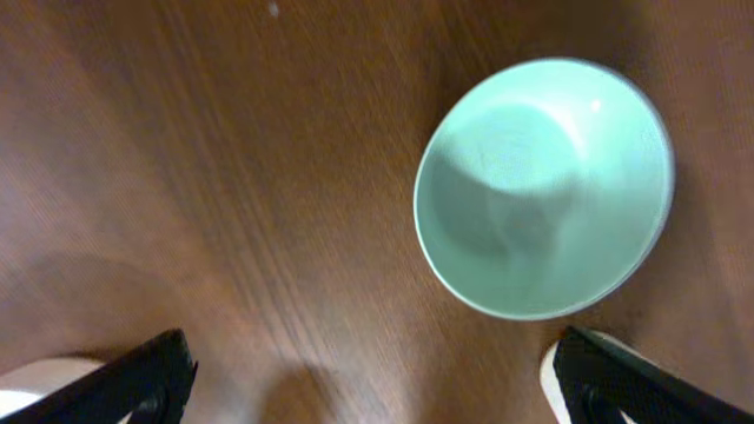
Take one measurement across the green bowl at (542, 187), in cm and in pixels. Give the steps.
Real size ≈ 12.3 cm
Edge pixels: (446, 287), (640, 93)
Size in the image = √((640 - 446)² + (287 - 93)²) = 274 px
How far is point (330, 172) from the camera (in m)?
0.215
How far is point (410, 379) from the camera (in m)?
0.249
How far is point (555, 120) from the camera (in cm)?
20.8
